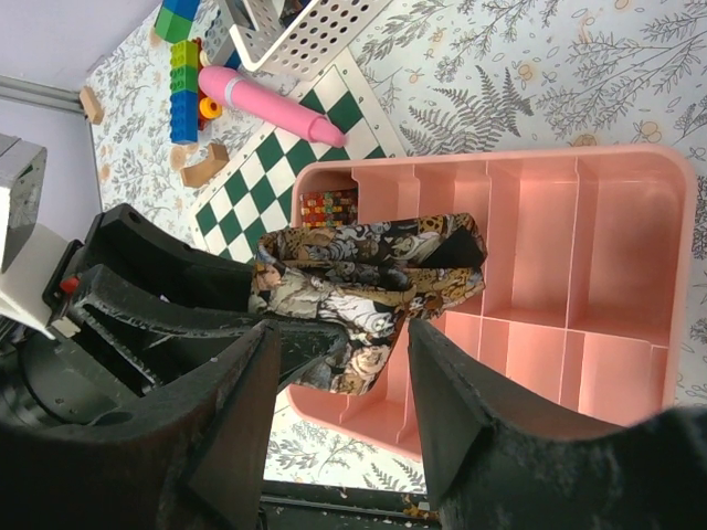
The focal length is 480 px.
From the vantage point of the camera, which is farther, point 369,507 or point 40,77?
point 40,77

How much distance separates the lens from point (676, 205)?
0.335 metres

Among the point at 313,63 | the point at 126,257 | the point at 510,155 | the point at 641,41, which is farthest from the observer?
the point at 313,63

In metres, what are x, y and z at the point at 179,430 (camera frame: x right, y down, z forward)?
(-0.024, 0.023, 0.066)

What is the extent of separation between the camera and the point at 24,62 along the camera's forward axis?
0.798 metres

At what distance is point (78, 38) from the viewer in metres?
0.769

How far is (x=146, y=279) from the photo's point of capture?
244 mm

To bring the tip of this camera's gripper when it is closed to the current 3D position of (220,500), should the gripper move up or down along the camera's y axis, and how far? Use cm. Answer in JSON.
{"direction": "down", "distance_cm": 2.0}

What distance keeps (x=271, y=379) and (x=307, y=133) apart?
0.414m

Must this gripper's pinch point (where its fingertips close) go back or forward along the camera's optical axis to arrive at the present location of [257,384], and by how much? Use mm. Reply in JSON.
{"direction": "back", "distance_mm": 38}

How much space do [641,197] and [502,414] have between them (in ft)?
1.115

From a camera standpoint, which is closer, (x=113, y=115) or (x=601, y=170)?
(x=601, y=170)

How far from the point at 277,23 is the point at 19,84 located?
1.956ft

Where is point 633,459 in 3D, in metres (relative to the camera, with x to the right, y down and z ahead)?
(0.023, 0.016, 0.038)

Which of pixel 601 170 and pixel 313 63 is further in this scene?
pixel 313 63

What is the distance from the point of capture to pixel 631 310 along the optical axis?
35.5 cm

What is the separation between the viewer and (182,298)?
0.830ft

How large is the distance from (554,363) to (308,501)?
34.1 cm

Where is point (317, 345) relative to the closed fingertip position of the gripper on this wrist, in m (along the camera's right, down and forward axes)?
(-0.015, 0.019, 0.086)

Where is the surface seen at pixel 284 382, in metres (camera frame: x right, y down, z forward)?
(-0.034, 0.059, 0.236)

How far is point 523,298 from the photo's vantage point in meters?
0.402

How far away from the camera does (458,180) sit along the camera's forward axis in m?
0.424

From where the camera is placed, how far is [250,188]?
0.605 metres

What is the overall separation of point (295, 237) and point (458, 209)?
8.74 inches

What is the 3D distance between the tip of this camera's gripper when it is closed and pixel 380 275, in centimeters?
11.3

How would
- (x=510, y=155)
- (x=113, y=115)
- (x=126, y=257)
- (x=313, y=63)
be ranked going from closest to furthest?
(x=126, y=257) < (x=510, y=155) < (x=313, y=63) < (x=113, y=115)

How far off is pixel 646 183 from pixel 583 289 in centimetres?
8.8
